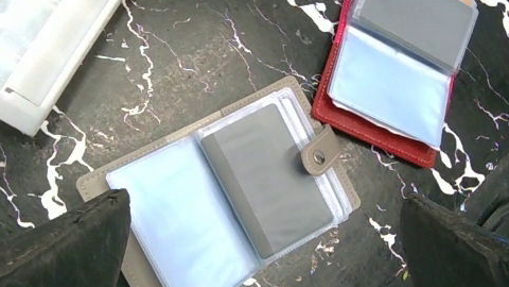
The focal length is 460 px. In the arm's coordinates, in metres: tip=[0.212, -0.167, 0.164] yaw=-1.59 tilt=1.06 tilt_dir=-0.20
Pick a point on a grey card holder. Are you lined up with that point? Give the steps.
Grey card holder: pixel (168, 285)
Spot straight below the gripper: (196, 208)
Gap right in the picture ≈ -0.017 m
Gap up in the picture ≈ -0.042 m
Picture right, in the arm's axes = (cos(yaw), sin(yaw)) = (cos(-1.59), sin(-1.59)) = (-0.019, -1.000)
Picture up, in the arm's axes = (-sin(yaw), cos(yaw)) = (1.000, -0.019)
Move = gap right · picture right + gap up · picture up = -0.017 · (-0.019, -1.000) + (-0.042) · (1.000, -0.019) = (-0.042, 0.018) m
Goal = tip + move = (0.212, -0.167) + (-0.042, 0.018) = (0.170, -0.149) m
Length of the move = √((-0.042)² + 0.018²) = 0.046 m
Lined up (within 0.02 m)? 0.046 ≥ 0.02, so no
